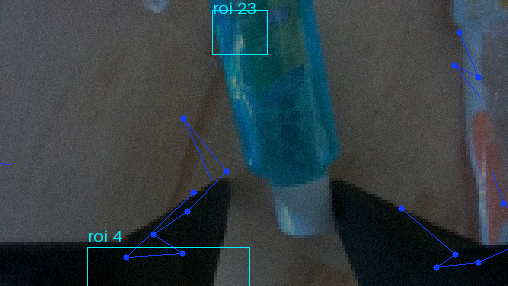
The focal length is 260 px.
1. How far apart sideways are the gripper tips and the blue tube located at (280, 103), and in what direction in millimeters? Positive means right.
-2
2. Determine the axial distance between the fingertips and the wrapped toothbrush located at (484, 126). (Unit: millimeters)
22
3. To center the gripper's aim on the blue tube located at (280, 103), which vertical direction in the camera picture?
up
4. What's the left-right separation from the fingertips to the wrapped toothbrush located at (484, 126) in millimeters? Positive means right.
100
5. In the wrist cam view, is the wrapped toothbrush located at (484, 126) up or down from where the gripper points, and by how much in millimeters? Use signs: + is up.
22
